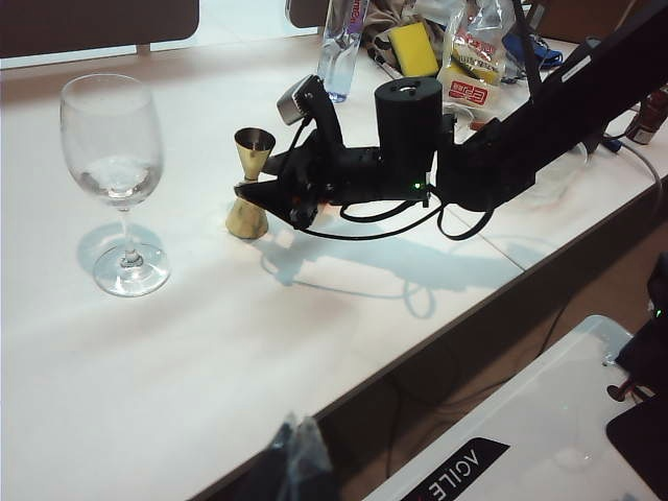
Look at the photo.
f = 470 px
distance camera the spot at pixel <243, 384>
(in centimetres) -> 43.8
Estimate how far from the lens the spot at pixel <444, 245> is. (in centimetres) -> 63.4
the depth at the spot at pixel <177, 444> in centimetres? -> 39.0
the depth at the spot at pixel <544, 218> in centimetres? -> 72.7
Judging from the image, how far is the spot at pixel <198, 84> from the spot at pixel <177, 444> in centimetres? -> 61.4
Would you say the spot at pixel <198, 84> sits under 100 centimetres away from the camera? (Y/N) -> Y.
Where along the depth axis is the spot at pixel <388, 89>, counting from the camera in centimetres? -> 42.2
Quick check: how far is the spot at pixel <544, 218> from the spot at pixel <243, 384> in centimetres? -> 52.3
